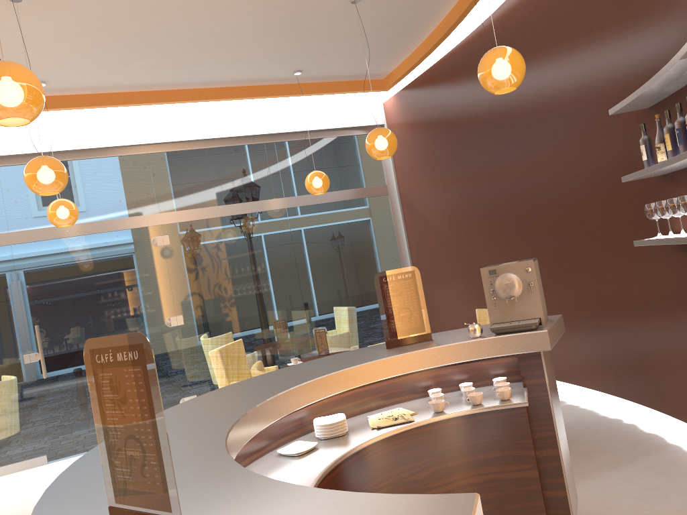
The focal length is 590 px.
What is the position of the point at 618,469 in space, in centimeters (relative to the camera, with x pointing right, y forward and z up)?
(175, 378, -135)

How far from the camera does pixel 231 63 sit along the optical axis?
6.52m

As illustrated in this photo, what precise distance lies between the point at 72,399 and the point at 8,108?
5.03 meters

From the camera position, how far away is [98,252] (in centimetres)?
705

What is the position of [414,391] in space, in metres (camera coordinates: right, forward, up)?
(0.37, 3.13, -0.70)

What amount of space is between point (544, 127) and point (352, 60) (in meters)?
2.70

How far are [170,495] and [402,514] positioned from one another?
1.51 ft

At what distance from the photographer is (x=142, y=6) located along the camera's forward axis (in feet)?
16.2

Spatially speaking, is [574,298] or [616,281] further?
[574,298]

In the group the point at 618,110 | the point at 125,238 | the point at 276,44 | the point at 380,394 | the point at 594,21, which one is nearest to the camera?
the point at 380,394

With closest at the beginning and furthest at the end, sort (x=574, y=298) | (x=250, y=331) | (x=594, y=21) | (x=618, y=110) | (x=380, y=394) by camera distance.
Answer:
1. (x=380, y=394)
2. (x=618, y=110)
3. (x=594, y=21)
4. (x=574, y=298)
5. (x=250, y=331)

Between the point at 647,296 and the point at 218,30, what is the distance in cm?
437

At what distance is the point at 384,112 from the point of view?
851 centimetres

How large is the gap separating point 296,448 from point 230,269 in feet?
17.1

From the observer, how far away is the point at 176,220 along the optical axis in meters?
7.40

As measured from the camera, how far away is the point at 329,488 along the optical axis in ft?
7.59

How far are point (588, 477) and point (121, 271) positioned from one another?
5.52 m

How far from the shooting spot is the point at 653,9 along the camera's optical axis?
3.57 metres

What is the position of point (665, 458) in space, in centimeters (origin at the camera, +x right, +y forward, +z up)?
(207, 382, -129)

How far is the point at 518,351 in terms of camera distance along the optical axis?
293 cm

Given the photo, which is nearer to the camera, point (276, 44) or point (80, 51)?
point (80, 51)

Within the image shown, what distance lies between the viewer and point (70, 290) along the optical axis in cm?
690

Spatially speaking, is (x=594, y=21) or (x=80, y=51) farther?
(x=80, y=51)
